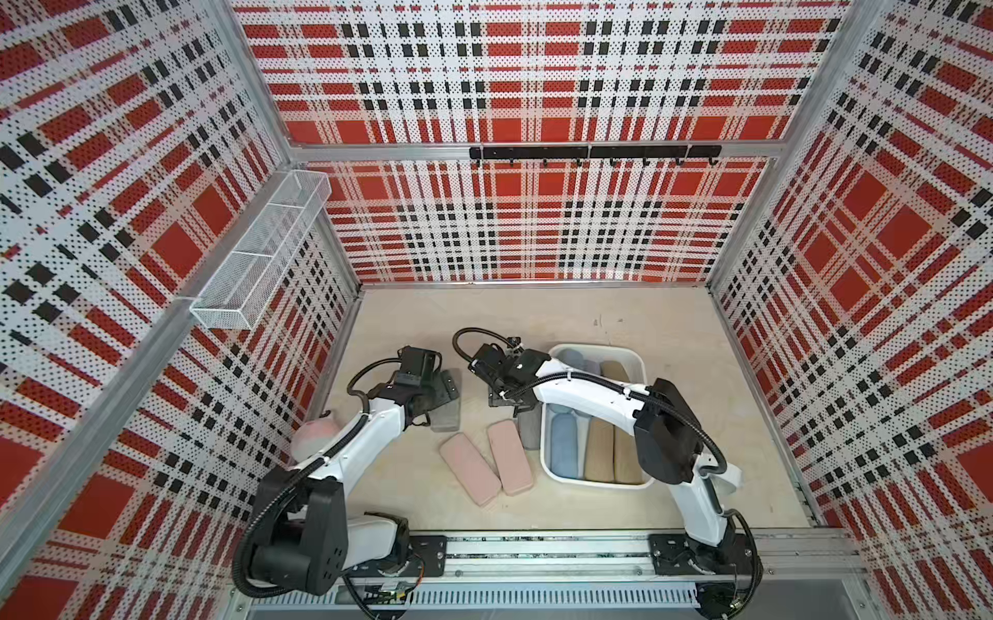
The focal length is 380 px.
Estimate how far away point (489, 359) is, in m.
0.70
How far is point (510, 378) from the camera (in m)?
0.62
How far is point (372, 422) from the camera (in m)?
0.55
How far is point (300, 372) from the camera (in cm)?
98.4
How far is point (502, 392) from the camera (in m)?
0.63
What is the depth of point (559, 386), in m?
0.59
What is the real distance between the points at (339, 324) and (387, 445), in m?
0.74
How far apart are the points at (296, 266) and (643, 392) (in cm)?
90.3
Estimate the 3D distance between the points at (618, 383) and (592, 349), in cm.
44.1
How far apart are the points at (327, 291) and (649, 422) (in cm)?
99.9
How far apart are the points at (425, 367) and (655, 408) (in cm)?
40.8
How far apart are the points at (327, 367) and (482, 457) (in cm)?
56.5
